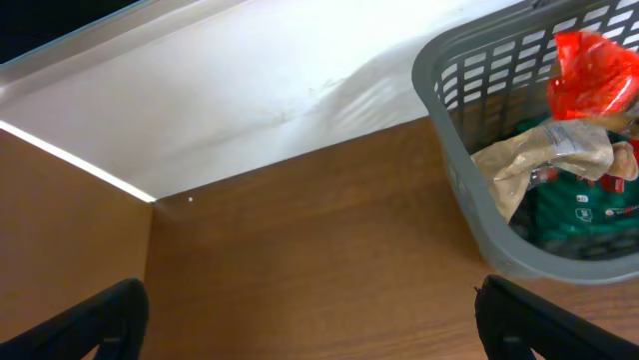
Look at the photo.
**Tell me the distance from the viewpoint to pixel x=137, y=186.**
~754 millimeters

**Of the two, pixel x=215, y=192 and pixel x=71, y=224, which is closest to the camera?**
Pixel x=71, y=224

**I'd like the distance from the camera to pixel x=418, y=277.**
~540 millimeters

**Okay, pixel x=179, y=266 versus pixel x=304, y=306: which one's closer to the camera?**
Pixel x=304, y=306

